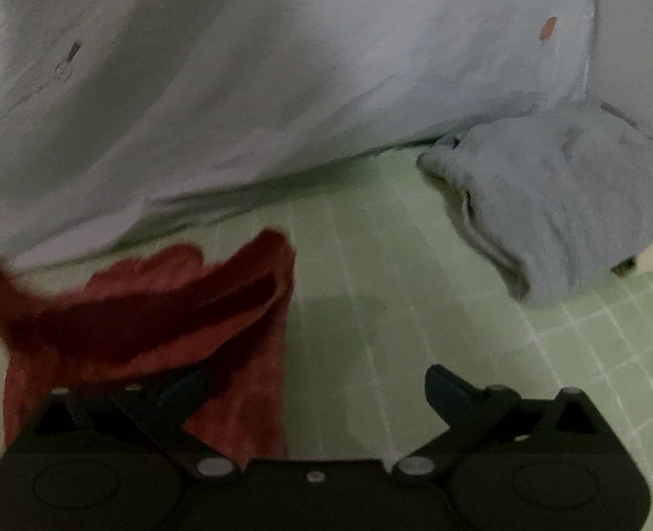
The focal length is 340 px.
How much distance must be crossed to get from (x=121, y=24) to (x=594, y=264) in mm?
488

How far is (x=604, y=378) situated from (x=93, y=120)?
1.714 feet

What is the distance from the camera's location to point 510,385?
17.7 cm

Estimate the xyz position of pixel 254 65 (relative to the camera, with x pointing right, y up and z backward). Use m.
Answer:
(-0.069, 0.199, -0.291)

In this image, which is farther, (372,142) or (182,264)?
(372,142)

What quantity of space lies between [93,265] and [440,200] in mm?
401

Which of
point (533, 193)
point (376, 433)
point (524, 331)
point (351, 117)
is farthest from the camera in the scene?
point (351, 117)

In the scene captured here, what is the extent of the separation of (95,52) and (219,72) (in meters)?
0.150

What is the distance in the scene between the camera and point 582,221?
212 mm

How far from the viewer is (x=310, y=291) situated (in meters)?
0.261

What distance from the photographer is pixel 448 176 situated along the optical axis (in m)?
0.301

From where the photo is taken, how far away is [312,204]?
0.350 metres

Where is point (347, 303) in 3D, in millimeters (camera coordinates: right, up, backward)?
(15, -27, -247)

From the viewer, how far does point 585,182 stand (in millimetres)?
233

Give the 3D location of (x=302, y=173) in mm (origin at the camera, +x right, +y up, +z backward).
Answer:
(-26, 100, -362)

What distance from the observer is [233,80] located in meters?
0.297

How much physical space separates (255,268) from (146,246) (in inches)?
9.08

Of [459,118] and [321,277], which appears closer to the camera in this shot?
[321,277]

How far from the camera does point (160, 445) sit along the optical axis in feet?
0.189

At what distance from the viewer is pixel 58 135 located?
292 mm

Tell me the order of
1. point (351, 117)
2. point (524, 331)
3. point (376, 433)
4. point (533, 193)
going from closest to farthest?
point (376, 433)
point (524, 331)
point (533, 193)
point (351, 117)

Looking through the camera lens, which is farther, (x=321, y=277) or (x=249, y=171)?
(x=249, y=171)

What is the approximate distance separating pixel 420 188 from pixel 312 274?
0.160 m
